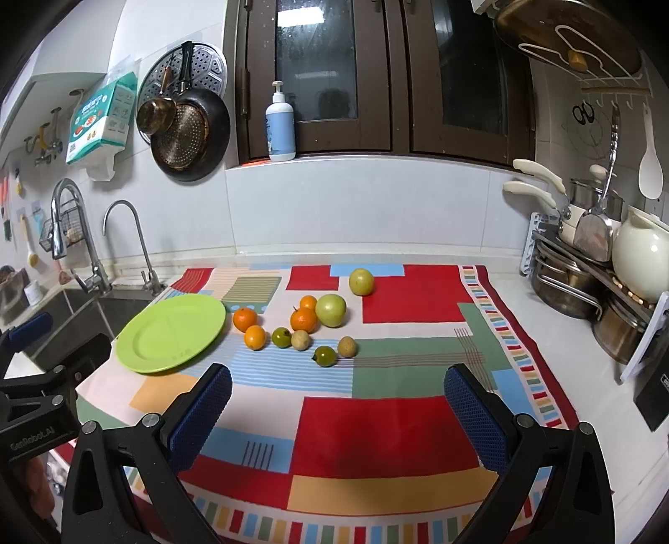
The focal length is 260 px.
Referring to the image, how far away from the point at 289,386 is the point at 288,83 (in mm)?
625

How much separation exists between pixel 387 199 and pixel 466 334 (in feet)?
1.029

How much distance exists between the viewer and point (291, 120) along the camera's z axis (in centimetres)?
45.6

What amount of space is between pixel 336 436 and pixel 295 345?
5.77 inches

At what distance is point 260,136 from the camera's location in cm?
51.6

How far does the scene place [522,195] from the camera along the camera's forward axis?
47.0 centimetres

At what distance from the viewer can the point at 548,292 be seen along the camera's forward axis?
413 mm

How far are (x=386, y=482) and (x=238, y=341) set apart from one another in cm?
28.7

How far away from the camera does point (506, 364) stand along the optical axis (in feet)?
0.977

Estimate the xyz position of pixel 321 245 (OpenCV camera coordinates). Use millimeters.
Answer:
(-37, -94, 572)

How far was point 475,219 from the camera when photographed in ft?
1.685

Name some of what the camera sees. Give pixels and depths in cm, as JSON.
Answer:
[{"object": "green plate", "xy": [172, 333], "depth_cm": 37.7}]

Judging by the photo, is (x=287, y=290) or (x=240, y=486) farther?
(x=287, y=290)

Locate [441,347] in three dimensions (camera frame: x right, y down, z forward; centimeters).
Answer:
(14.9, 8.6, 34.3)

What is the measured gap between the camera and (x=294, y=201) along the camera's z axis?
52.6 centimetres

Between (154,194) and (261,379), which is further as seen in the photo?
(154,194)

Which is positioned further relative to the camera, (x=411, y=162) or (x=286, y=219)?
(x=286, y=219)

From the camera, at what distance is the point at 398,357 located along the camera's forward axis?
1.101ft
